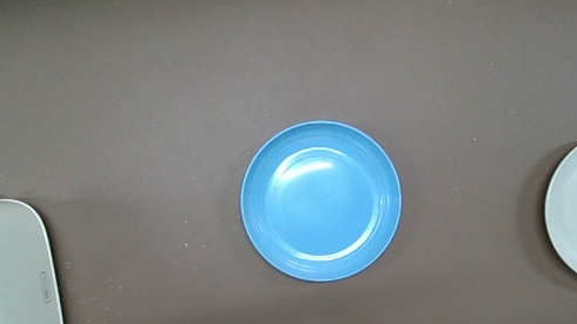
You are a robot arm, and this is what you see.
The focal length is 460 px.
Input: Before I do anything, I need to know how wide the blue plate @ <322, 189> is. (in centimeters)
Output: 19.8 cm.
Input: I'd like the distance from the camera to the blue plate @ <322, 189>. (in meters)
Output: 0.581 m.
